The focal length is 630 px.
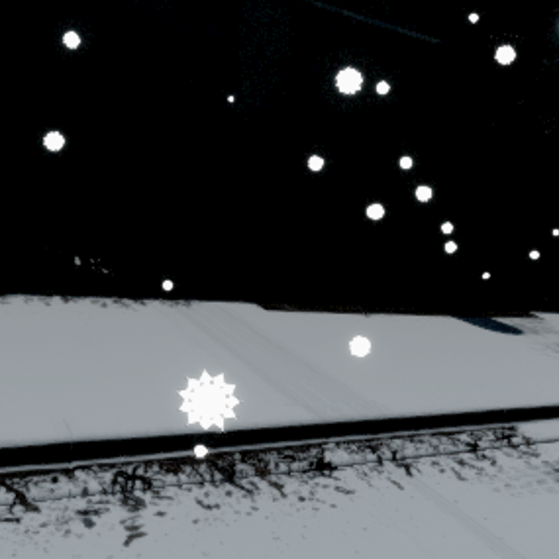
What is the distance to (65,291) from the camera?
9225 mm

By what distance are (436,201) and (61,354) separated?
8.29 meters

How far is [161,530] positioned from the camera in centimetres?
435

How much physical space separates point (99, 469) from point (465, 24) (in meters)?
10.5

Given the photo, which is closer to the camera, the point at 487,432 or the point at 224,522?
the point at 224,522

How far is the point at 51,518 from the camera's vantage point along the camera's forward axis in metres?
4.25

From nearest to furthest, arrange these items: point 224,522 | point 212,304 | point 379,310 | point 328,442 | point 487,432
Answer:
point 224,522 < point 328,442 < point 487,432 < point 212,304 < point 379,310

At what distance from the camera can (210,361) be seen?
7258mm

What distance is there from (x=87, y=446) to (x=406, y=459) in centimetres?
309

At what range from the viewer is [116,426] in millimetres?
5134

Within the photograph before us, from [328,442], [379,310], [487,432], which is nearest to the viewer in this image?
[328,442]

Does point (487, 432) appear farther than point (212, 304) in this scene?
No

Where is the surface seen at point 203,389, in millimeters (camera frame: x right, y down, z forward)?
(-203, 285, 1625)

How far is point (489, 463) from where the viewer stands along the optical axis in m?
6.50

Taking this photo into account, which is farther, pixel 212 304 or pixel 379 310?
pixel 379 310

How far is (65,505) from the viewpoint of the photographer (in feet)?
14.5

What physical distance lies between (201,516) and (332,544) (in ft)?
3.20

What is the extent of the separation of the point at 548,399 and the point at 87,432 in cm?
573

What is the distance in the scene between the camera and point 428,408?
6.87 metres

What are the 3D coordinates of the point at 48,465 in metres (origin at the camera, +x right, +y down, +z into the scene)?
(-1.80, 1.44, 4.77)

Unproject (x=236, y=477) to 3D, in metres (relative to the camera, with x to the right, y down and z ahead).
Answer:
(-0.38, 1.65, 5.24)

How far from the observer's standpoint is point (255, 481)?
5263 millimetres

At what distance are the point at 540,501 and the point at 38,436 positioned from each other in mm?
4457
